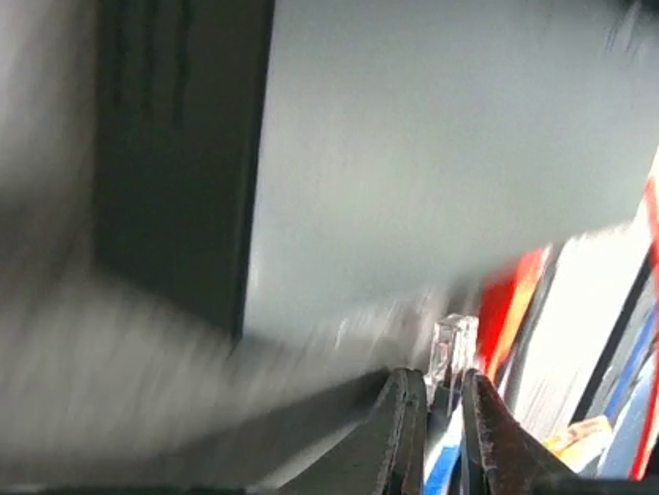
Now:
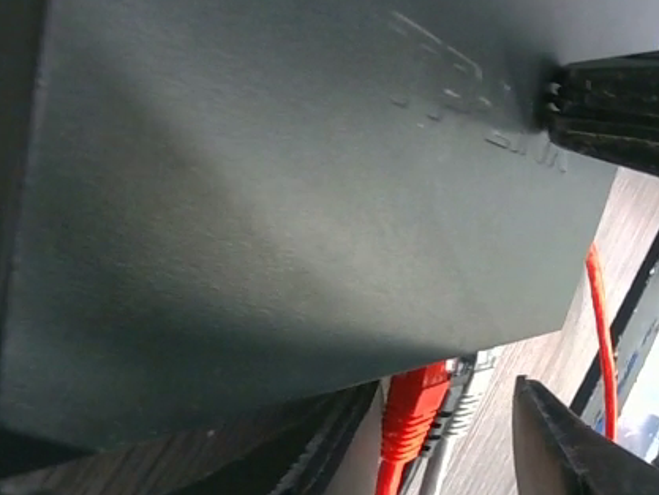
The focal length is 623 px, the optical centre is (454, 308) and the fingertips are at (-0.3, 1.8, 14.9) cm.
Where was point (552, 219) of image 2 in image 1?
[634, 112]
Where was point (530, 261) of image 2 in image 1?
[616, 154]
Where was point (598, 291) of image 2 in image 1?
[650, 190]
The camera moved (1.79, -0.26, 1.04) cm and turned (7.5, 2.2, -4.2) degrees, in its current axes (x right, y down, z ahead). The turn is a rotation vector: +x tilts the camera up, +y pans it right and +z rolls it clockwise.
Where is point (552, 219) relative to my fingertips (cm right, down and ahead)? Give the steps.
In image 1: (634, 112)
Lens distortion: small
Corrected for the turn = (634, 112) rotated by (-7.5, -2.2, 4.2) degrees = (614, 212)
Disparity in x = 614 − 552 = 62 px
Pixels from centre = 614 − 454 = 160 px
Depth = (focal length × move right − pixels from centre × move ahead) / disparity = (623 × 1.79 − 160 × 1.04) / 62 = (1115.17 − 166.4) / 62 = 948.77 / 62 = 15.3 cm
Right of the camera = (x − centre x) × depth / focal length = (552 − 454) × 15.3 / 623 = 2.4 cm
Down from the camera = (y − centre y) × depth / focal length = (219 − 308) × 15.3 / 623 = -2.2 cm
Offset = (right, down, depth) − fingertips = (2.4, -2.2, 15.3) − (-0.3, 1.8, 14.9) = (2.7, -4.0, 0.4) cm
Between the fingers? no
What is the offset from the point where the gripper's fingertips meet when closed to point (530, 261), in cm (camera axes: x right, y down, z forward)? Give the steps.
In image 1: (616, 154)
Lens distortion: small
Corrected for the turn = (616, 154) rotated by (-7.5, -2.2, 4.2) degrees = (595, 250)
Disparity in x = 595 − 530 = 65 px
Pixels from centre = 595 − 454 = 141 px
Depth = (focal length × move right − pixels from centre × move ahead) / disparity = (623 × 1.79 − 141 × 1.04) / 65 = (1115.17 − 146.64) / 65 = 968.53 / 65 = 14.9 cm
Right of the camera = (x − centre x) × depth / focal length = (530 − 454) × 14.9 / 623 = 1.8 cm
Down from the camera = (y − centre y) × depth / focal length = (261 − 308) × 14.9 / 623 = -1.1 cm
Offset = (right, down, depth) − fingertips = (1.8, -1.1, 14.9) − (-0.3, 1.8, 14.9) = (2.1, -2.9, 0.0) cm
Between the fingers? no
